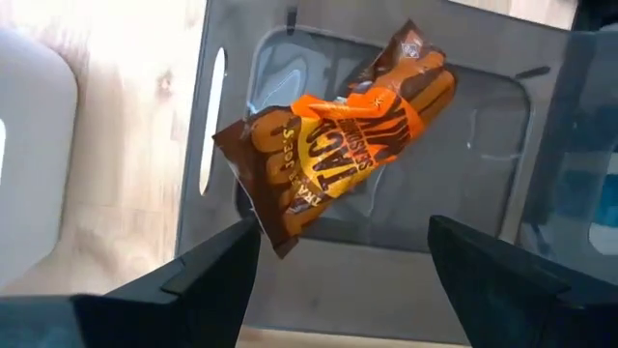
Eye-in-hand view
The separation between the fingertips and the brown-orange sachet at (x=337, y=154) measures 5 cm.
